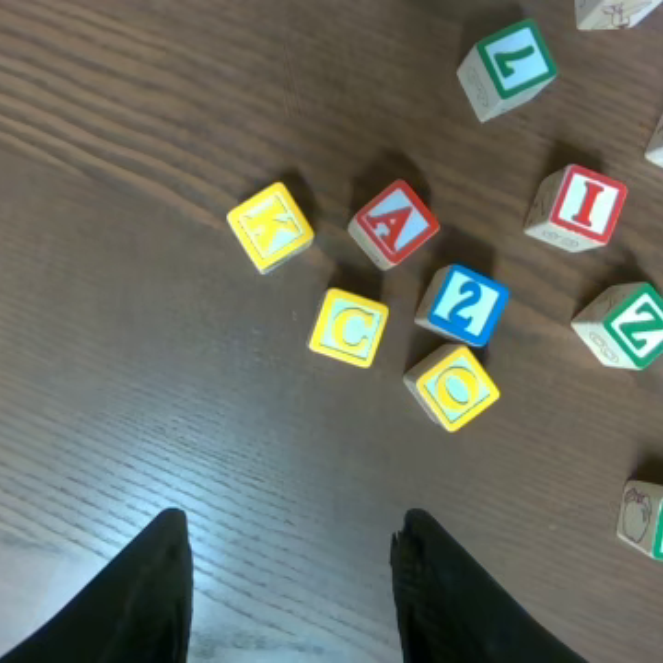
Suppose a toy car drives from the green-faced cube near (628,328) straight to the photo's left side. Does it have to cross the middle of the photo?
yes
To make the yellow block near (269,223) bump the green-faced cube near (628,328) by a sideways shove, should the shove go leftward or rightward, as the camera sees it?
rightward
